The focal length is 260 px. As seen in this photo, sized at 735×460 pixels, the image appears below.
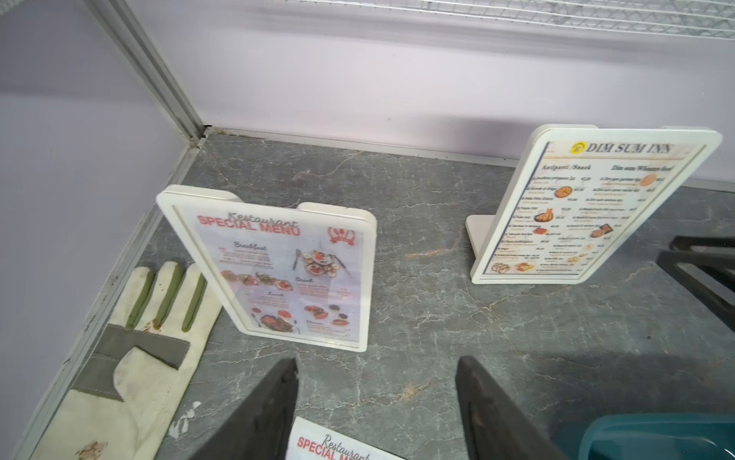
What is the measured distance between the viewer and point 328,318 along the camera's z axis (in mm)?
287

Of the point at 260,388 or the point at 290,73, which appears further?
the point at 290,73

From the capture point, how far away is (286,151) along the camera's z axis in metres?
0.498

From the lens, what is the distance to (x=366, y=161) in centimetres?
49.0

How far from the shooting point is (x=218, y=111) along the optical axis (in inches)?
20.49

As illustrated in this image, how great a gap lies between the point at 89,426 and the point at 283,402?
39.6cm

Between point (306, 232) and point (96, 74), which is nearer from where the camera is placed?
point (306, 232)

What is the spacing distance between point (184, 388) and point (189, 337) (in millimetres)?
55

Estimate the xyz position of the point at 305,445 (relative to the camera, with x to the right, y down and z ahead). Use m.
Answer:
(-0.074, 0.232, 0.293)

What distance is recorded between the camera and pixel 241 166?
479mm

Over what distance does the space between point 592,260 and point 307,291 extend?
1.226 ft

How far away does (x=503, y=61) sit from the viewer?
386mm

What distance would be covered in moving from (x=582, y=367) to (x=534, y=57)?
40.8 cm

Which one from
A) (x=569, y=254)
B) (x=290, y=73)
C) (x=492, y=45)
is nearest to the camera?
(x=569, y=254)

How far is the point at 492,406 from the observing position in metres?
0.070

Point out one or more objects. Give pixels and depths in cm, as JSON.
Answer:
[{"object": "special menu holder", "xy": [274, 270], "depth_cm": 23.8}, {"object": "glove", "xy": [131, 358], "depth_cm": 32.4}]

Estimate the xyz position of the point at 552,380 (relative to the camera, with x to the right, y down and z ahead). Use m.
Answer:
(0.232, 0.183, 0.329)

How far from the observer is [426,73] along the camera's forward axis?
0.411 metres
